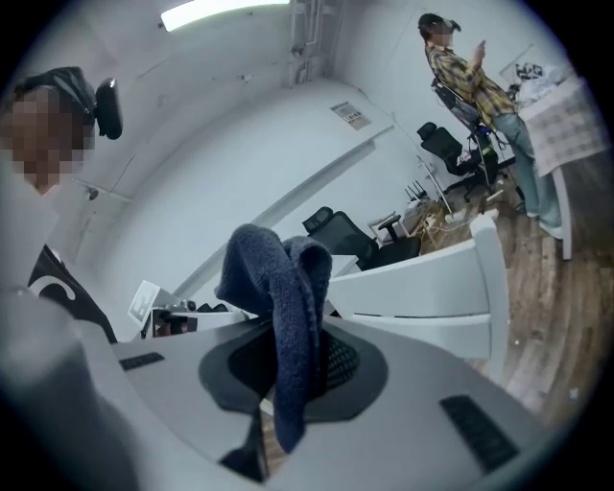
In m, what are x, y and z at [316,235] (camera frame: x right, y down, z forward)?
(0.146, -0.102, 1.387)

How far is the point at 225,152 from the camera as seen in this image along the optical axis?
1.481 metres

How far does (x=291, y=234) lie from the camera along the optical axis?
1.629 m

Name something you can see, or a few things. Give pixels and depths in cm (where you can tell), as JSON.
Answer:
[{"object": "person", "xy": [480, 86]}, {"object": "cloth", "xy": [277, 288], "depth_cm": 5.5}]

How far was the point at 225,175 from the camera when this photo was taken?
1.469 meters

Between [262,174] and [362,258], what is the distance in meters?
1.371

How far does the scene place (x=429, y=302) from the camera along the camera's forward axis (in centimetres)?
14.7

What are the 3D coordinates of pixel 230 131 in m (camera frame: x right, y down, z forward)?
(-0.913, -1.491, 1.500)

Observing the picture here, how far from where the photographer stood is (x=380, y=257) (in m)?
1.107

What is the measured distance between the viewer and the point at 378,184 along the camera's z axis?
1755 millimetres

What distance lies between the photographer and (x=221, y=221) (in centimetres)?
144.1

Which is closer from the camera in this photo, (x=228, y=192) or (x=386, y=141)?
(x=228, y=192)

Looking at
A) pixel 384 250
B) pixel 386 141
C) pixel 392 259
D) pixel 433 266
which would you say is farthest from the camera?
pixel 386 141

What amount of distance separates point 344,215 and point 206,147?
190.9 cm

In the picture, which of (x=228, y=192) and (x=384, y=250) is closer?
(x=384, y=250)

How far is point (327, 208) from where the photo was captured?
144.7 centimetres

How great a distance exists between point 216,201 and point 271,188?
0.639 m

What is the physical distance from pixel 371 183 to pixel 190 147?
97.74 inches
